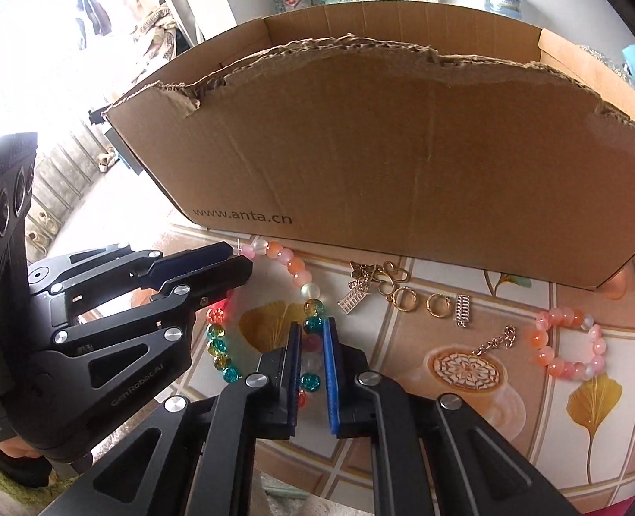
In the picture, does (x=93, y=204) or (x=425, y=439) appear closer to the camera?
(x=425, y=439)

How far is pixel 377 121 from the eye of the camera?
7.7 centimetres

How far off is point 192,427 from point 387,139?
0.110 meters

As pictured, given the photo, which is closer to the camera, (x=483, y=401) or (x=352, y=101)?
(x=352, y=101)

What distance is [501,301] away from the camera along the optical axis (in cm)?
11.7

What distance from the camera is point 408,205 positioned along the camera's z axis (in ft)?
0.354

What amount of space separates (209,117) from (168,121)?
2.6 centimetres

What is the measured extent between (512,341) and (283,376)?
0.374ft

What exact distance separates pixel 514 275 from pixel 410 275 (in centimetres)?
6.6

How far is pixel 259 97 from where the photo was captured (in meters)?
0.078

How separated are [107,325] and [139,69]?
203.4 cm

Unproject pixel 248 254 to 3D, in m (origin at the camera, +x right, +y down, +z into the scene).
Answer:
(-0.045, -0.002, 0.168)

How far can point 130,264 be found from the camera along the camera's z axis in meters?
0.118

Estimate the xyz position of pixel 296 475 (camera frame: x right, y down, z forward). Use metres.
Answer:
(-0.009, 0.102, 0.093)

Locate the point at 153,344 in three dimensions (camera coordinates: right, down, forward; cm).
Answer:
(-6.0, 3.1, 7.9)

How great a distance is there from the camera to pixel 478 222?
101 millimetres

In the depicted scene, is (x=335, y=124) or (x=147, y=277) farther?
(x=147, y=277)

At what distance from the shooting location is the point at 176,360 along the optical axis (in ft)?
0.275

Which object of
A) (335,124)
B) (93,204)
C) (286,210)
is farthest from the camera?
(93,204)

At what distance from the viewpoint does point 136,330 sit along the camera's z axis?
8.5cm

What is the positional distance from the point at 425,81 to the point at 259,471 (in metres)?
0.169

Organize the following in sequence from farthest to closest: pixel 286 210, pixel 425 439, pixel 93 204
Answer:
pixel 93 204, pixel 286 210, pixel 425 439

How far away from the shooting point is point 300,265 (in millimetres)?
150
